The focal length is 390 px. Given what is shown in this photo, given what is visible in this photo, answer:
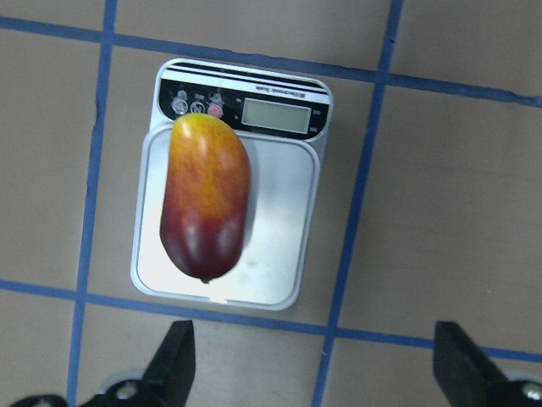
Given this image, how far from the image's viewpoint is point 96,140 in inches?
13.61

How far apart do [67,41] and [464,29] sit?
341 mm

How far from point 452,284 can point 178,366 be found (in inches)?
12.41

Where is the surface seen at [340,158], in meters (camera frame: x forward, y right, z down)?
(0.351, 0.060, -0.042)

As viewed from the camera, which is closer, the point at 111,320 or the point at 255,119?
the point at 255,119

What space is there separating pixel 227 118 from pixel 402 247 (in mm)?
196

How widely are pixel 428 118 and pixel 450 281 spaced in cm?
15.3

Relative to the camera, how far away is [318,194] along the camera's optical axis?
35.5 centimetres

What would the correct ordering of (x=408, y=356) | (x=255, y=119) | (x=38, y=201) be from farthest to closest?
(x=408, y=356), (x=38, y=201), (x=255, y=119)

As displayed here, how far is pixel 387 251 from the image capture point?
36.3 cm

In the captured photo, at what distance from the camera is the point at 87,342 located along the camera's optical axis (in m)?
0.369

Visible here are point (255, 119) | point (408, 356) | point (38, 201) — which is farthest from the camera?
point (408, 356)

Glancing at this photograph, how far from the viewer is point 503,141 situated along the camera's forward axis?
0.352 metres

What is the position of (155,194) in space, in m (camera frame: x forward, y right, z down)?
(0.319, -0.096, -0.009)

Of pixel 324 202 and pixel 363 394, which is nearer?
pixel 324 202

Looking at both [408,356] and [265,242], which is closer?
[265,242]

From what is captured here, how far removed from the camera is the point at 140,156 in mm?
348

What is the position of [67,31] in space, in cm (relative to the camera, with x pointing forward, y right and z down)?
(33.3, -17.5, -14.7)

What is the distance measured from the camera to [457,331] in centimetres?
13.6

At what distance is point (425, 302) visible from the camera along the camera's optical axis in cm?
37.0

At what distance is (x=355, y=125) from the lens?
347 millimetres

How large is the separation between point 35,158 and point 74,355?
0.611 ft

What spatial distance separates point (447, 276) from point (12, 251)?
15.82 inches
